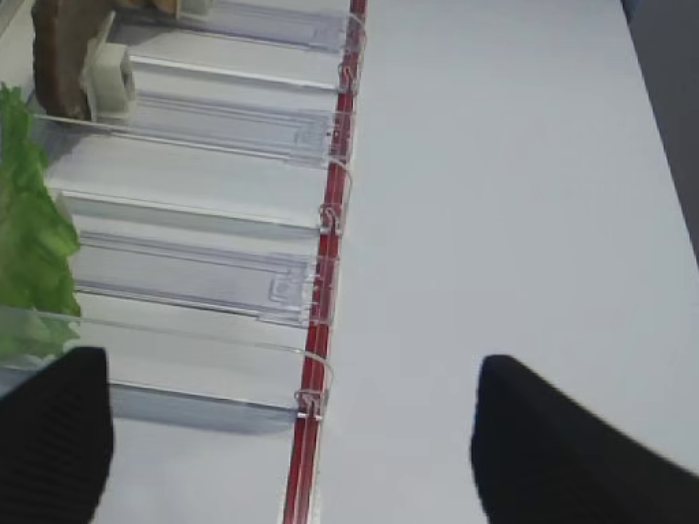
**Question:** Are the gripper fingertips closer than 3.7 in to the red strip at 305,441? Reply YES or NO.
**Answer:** NO

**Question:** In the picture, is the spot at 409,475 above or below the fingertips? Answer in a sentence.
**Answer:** The spot at 409,475 appears below the fingertips in the picture.

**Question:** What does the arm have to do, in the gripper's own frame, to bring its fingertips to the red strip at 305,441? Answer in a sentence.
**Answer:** Go 0.1 in to the right, 4.7 in down and 5.3 in forward.

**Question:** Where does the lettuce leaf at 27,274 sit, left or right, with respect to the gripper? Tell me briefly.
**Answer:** Left for the lettuce leaf at 27,274.

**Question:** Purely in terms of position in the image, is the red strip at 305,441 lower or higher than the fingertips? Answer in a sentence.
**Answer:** In the image, the red strip at 305,441 appears lower than the fingertips.

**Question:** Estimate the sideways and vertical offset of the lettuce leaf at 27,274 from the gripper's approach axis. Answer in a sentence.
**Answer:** The gripper should go 4.3 in to the left and 1.6 in down.

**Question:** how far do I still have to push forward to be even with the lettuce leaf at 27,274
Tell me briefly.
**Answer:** 5.6 in in the pointing direction.

